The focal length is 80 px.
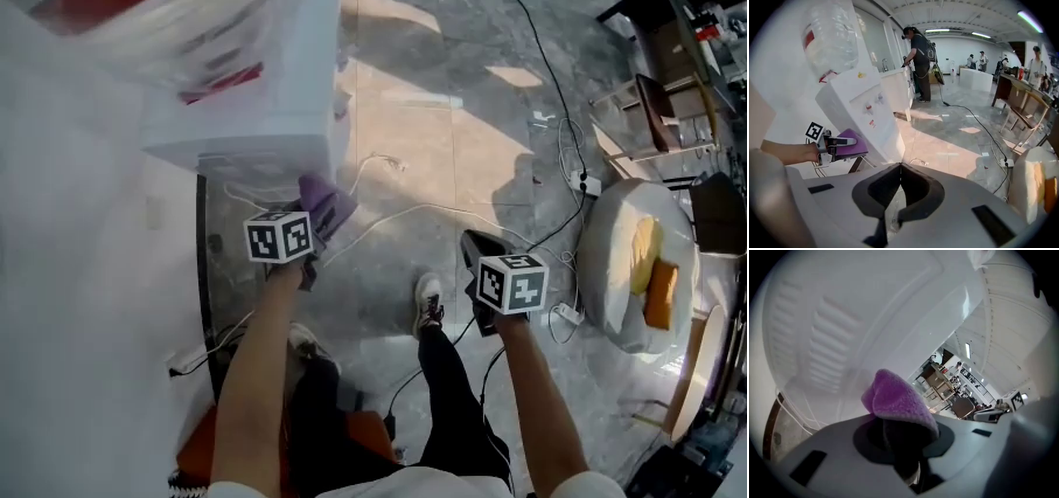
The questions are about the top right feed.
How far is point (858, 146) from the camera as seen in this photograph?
10.05 inches

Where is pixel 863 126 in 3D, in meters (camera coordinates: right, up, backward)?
(-0.181, -0.010, -0.317)

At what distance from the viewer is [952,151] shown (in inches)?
27.78

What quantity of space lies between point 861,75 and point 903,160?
79.5cm

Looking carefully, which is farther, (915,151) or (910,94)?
(910,94)

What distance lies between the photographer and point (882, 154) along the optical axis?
1.476 feet

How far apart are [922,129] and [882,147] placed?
70.5cm

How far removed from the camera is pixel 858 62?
729 millimetres

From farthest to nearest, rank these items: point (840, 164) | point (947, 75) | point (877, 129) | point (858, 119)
point (947, 75)
point (840, 164)
point (877, 129)
point (858, 119)

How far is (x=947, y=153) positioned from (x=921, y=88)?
1.297 meters

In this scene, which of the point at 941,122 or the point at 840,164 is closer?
the point at 840,164

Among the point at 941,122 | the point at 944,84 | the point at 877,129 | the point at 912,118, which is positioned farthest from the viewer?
the point at 944,84

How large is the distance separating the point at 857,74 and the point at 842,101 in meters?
0.134

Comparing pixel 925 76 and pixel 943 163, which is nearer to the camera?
pixel 943 163

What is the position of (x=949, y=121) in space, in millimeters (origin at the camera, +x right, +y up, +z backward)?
(688, 43, -1041)

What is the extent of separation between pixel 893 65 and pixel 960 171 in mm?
2825

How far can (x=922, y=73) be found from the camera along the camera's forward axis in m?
1.245

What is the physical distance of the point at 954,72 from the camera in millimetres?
3334

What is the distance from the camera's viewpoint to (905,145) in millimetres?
902

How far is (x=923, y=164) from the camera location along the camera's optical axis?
68.0cm

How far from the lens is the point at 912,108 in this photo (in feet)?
4.997

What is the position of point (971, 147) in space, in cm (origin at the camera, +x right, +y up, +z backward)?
(75.5, -25.8, -66.4)

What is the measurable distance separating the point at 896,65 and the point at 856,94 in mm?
2522
